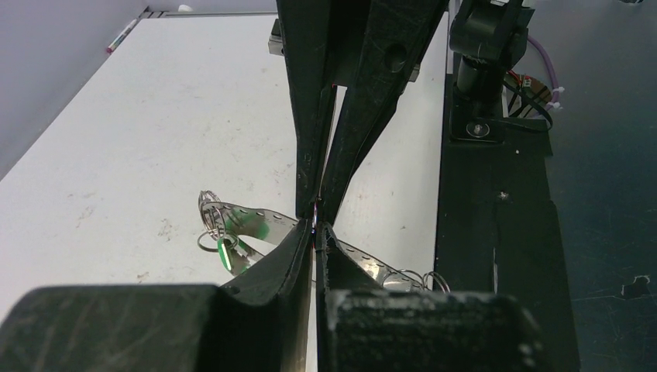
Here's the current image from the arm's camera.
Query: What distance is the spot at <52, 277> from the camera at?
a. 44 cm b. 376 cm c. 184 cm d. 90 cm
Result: a
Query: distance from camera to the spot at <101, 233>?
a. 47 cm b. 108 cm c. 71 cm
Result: a
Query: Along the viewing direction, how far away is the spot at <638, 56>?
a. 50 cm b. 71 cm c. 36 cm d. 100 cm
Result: a
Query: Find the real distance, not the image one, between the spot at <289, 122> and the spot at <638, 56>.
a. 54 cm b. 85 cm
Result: a
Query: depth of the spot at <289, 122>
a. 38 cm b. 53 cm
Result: b
